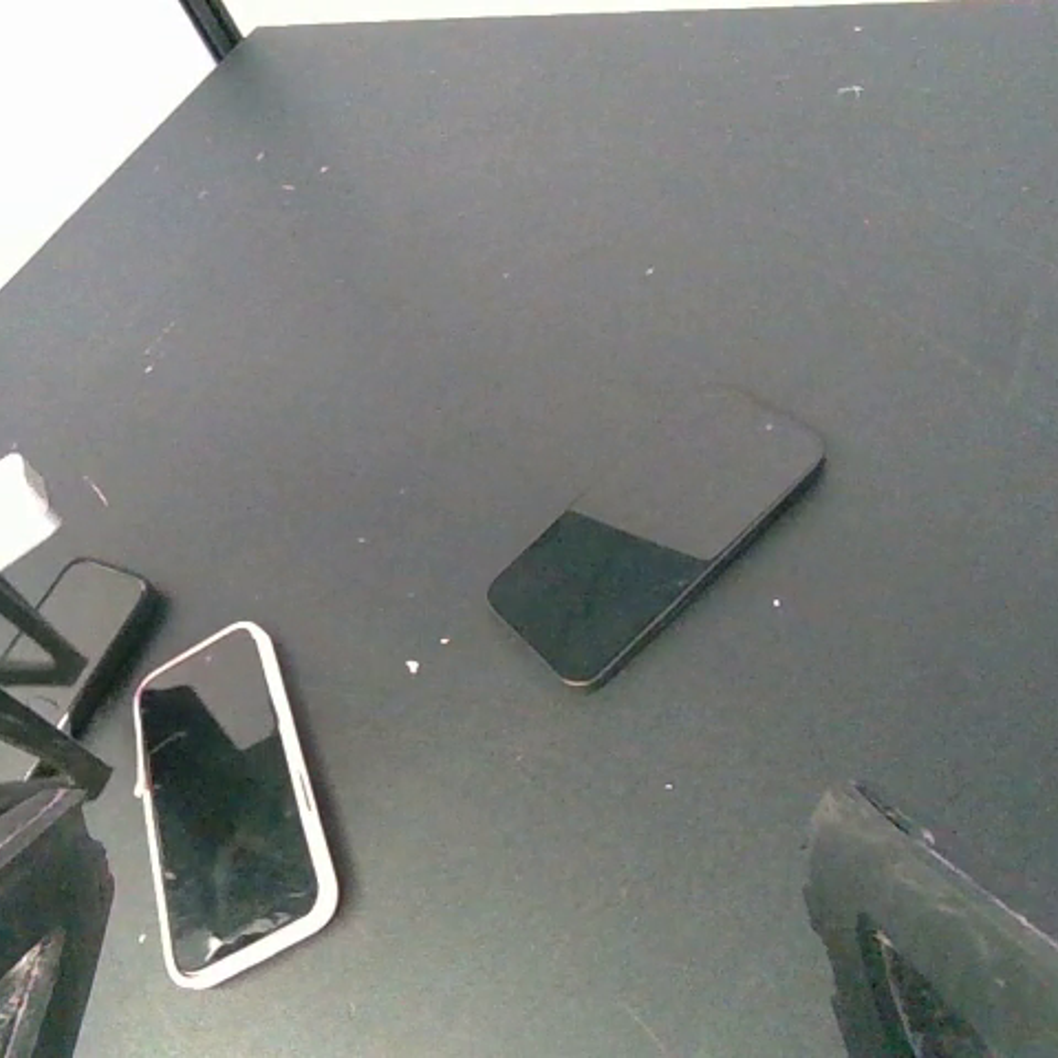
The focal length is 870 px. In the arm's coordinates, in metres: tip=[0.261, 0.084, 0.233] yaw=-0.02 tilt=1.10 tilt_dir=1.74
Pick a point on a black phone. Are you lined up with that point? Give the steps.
Black phone: at (624, 560)
Spot straight below the gripper: (707, 1030)
Gap right in the picture ≈ -0.004 m
Gap up in the picture ≈ 0.173 m
Picture right, in the arm's axes = (cos(yaw), sin(yaw)) = (cos(-0.02), sin(-0.02)) = (1.000, -0.020)
Picture up, in the arm's axes = (-sin(yaw), cos(yaw)) = (0.020, 1.000)
Move = gap right × picture right + gap up × picture up = -0.004 × (1.000, -0.020) + 0.173 × (0.020, 1.000) = (-0.001, 0.173) m
Goal = tip + move = (0.261, 0.084) + (-0.001, 0.173) = (0.260, 0.257) m
Length of the move = √((-0.001)² + 0.173²) = 0.173 m
Lined up (within 0.02 m)? 0.173 ≥ 0.02, so no
